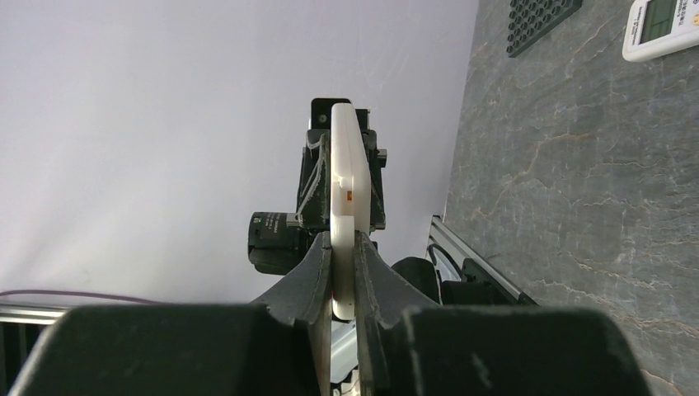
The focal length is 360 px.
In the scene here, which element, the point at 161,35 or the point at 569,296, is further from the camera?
the point at 161,35

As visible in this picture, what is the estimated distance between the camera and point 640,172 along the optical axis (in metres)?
0.273

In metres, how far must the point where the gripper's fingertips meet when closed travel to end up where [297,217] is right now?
0.151

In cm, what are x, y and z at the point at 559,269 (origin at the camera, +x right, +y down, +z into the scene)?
(21.2, 7.1, 35.5)

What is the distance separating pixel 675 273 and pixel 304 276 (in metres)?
0.277

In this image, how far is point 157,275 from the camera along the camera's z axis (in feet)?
2.509

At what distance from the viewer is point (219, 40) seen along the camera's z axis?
2.213ft

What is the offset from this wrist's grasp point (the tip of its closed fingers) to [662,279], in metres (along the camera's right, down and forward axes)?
(0.223, 0.039, 0.099)

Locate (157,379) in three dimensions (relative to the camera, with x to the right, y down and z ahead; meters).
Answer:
(-0.016, 0.015, 0.030)

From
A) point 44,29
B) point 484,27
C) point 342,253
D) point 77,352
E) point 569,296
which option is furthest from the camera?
point 44,29

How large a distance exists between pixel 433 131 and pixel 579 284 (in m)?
0.459

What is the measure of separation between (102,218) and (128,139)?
177mm

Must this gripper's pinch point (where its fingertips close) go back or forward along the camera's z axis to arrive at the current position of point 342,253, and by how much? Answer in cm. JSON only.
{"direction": "back", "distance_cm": 1.9}

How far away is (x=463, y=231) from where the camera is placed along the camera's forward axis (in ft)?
1.977

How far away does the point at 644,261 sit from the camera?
0.862ft

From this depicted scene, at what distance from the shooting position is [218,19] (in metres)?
0.667

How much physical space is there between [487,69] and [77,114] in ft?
2.500

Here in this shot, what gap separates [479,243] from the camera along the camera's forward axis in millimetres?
537

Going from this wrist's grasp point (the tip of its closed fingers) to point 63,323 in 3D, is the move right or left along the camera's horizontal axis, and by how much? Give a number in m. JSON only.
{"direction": "left", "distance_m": 0.026}

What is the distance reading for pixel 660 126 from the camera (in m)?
0.261

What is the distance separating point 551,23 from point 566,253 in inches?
10.13

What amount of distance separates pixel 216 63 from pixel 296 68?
154 millimetres

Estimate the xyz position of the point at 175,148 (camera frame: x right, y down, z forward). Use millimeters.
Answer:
(-346, -101, 711)

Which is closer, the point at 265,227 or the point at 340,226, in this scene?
the point at 340,226

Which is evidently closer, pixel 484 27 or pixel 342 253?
pixel 342 253

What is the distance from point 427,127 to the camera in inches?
28.59

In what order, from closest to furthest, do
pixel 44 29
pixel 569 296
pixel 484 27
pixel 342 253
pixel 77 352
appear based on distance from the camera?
pixel 77 352, pixel 342 253, pixel 569 296, pixel 484 27, pixel 44 29
